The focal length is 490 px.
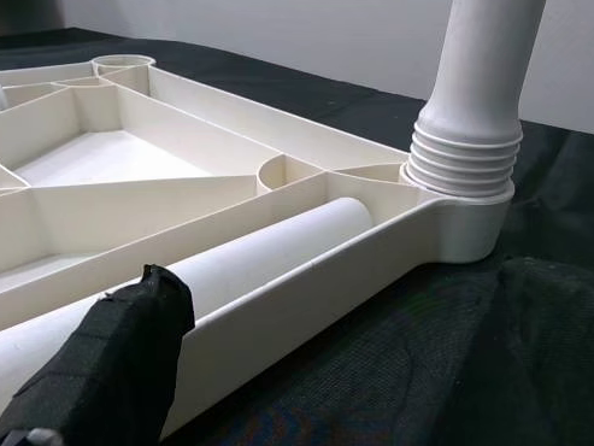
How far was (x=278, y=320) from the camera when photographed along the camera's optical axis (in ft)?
0.51

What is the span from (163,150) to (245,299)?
9.19 inches

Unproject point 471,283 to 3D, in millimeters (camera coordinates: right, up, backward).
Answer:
(79, -27, -218)

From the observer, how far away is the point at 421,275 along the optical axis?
22.2cm

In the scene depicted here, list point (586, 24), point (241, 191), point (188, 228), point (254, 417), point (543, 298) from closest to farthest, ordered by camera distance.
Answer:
point (543, 298) → point (254, 417) → point (188, 228) → point (241, 191) → point (586, 24)

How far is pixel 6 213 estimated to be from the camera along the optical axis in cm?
21.1

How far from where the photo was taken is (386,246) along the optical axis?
0.19m

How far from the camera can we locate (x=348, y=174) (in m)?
0.24

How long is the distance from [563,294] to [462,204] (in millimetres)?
134

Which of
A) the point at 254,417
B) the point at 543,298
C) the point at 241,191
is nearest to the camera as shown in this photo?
the point at 543,298

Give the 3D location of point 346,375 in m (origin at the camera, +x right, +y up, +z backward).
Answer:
(0.017, -0.052, -0.166)

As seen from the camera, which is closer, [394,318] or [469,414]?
[469,414]

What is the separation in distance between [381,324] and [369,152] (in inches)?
4.46

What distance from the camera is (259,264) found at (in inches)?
6.84

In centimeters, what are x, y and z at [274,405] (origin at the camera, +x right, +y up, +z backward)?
(-0.7, -5.7, -15.5)

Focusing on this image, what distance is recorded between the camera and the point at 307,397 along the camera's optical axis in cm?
15.8

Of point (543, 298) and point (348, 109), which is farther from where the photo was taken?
point (348, 109)

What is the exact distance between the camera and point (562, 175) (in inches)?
13.87

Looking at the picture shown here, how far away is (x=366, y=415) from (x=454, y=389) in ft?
0.11

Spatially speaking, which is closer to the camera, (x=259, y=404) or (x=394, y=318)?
(x=259, y=404)

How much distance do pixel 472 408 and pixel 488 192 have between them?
0.311 feet

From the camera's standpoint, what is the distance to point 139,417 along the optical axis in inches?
2.96

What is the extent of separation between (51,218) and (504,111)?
0.20 meters
